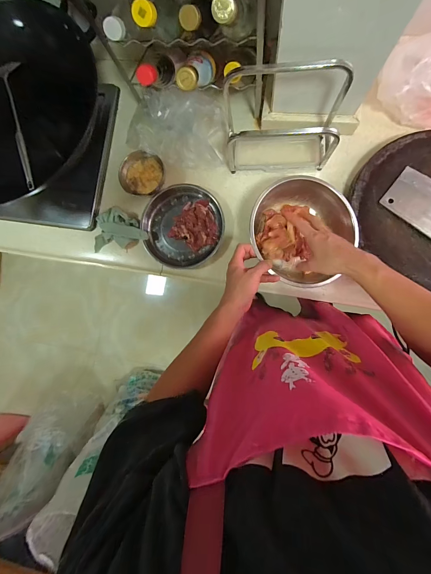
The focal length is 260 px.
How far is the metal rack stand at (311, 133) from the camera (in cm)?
55.4
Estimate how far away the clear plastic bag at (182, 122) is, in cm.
63.2
